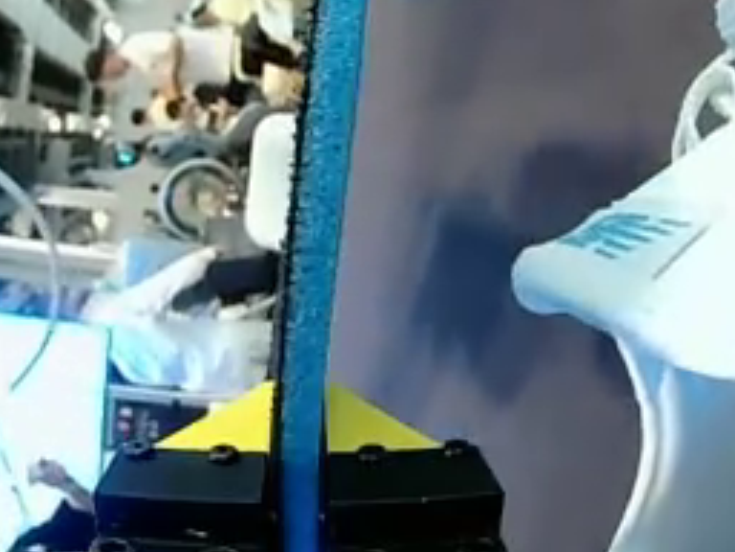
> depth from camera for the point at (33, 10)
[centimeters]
642.7 centimeters
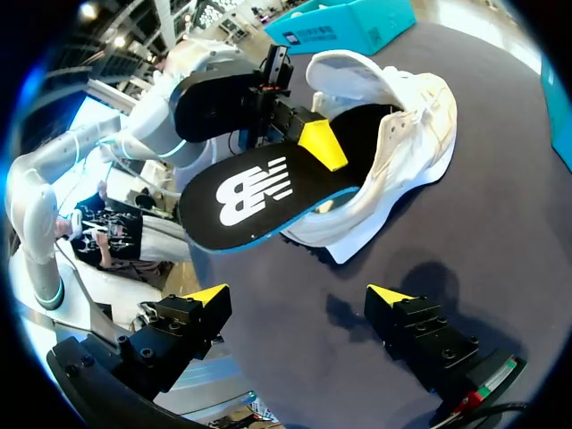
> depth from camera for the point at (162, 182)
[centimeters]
330.7 centimeters
